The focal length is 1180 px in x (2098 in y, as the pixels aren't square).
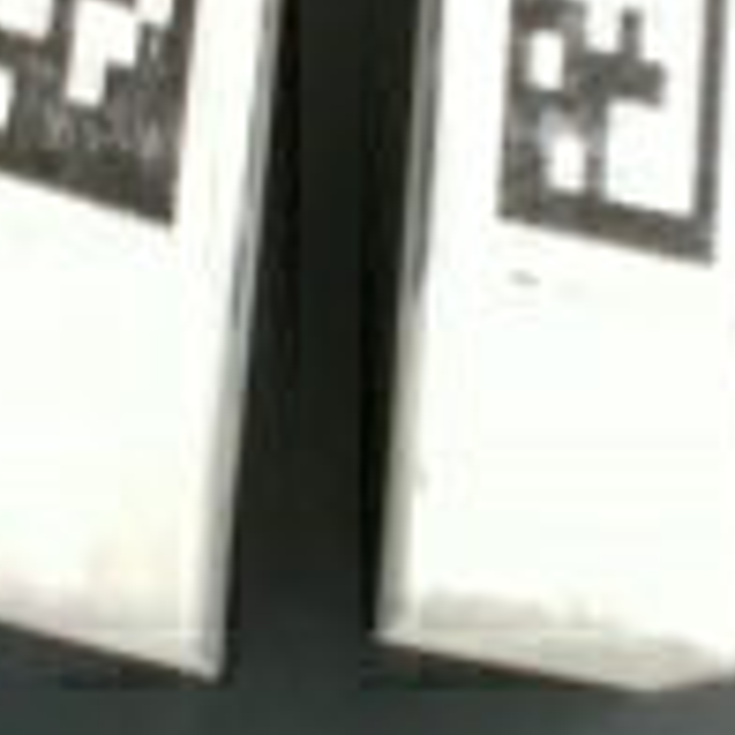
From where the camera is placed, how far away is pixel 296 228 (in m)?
0.132

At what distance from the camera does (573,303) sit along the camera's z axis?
102 mm

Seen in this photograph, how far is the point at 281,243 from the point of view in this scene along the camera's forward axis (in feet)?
0.432

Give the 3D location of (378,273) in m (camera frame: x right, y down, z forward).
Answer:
(0.001, -0.006, 0.132)

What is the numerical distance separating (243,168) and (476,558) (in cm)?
2.7

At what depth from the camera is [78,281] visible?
0.099 metres

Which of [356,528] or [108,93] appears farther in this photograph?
[356,528]

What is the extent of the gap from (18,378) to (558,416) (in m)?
0.045

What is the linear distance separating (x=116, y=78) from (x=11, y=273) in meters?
0.013

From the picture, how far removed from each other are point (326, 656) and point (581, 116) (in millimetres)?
45

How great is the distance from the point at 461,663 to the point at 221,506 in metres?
0.031

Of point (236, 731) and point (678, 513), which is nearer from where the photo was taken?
point (678, 513)

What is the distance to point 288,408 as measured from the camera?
130 mm

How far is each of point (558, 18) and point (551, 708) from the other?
4.5 centimetres

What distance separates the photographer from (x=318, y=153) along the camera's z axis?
0.436ft

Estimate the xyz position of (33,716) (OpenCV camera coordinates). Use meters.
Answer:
(-0.035, 0.021, 0.125)

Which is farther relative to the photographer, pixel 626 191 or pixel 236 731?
pixel 236 731

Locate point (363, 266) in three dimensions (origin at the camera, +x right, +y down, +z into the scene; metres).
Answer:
(0.000, -0.006, 0.132)

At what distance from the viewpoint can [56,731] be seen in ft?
0.410

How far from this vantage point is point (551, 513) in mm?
100

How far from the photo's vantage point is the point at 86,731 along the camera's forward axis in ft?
0.411
